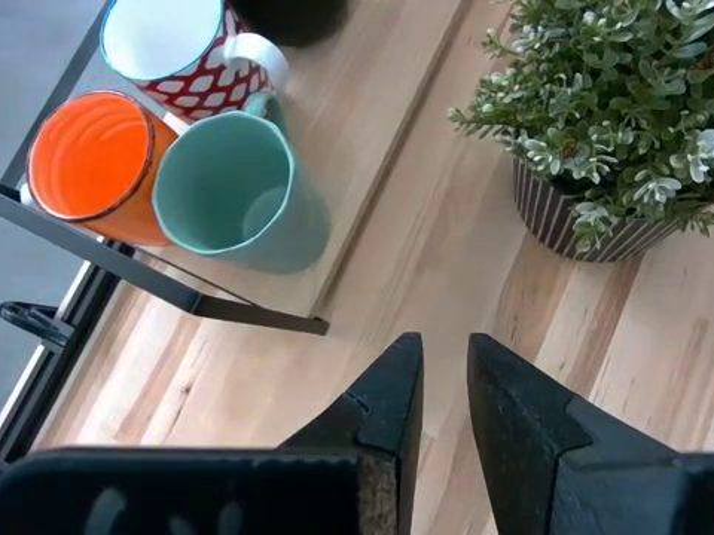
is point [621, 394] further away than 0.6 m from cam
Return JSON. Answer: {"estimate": false}
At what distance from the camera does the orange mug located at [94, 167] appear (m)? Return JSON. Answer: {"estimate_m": 0.329}
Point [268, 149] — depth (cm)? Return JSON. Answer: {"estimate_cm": 31.9}
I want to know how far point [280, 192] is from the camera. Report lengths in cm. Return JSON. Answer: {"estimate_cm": 37.4}
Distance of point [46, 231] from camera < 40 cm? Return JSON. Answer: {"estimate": true}
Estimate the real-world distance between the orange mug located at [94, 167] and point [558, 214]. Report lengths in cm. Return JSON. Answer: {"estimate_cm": 29.8}
